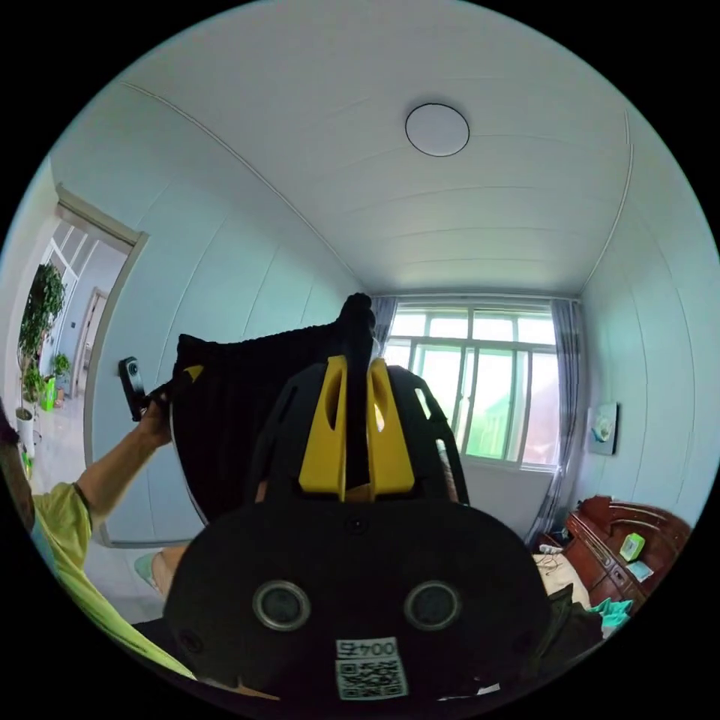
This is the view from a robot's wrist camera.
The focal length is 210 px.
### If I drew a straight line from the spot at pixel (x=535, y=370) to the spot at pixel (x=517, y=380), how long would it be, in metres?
0.28 meters

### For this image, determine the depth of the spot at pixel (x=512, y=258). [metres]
1.95 meters

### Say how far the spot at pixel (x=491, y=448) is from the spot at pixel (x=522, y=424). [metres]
0.47 meters

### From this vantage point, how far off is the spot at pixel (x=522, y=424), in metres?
1.98 meters

